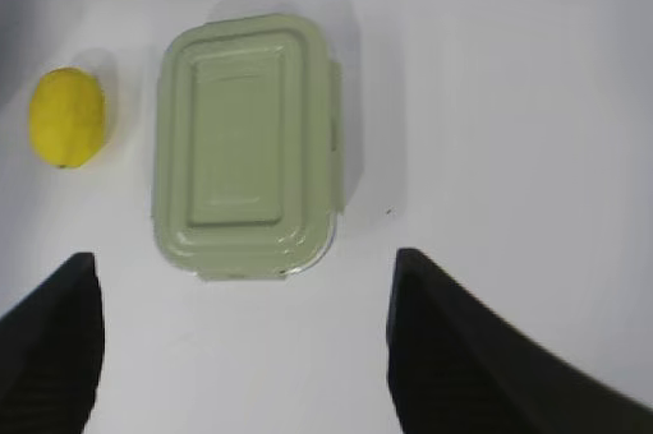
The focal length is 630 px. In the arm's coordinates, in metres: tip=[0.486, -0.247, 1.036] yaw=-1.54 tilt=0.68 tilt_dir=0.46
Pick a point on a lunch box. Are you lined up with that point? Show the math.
Lunch box: at (244, 147)
Going straight down, the gripper lands at: (377, 282)
Offset right in the picture ~ -0.060 m
Offset up in the picture ~ 0.072 m
Picture right, in the arm's axes = (cos(yaw), sin(yaw)) = (cos(-1.54), sin(-1.54)) = (0.031, -1.000)
Picture up, in the arm's axes = (-sin(yaw), cos(yaw)) = (1.000, 0.031)
Move = offset right * picture right + offset up * picture up = -0.060 * (0.031, -1.000) + 0.072 * (1.000, 0.031) = (0.070, 0.062) m
Target = tip + move = (0.486, -0.247) + (0.070, 0.062) = (0.556, -0.185) m
Distance to move = sqrt(0.070**2 + 0.062**2) = 0.094 m
Lined up (within 0.02 m)? 0.094 >= 0.02, so no
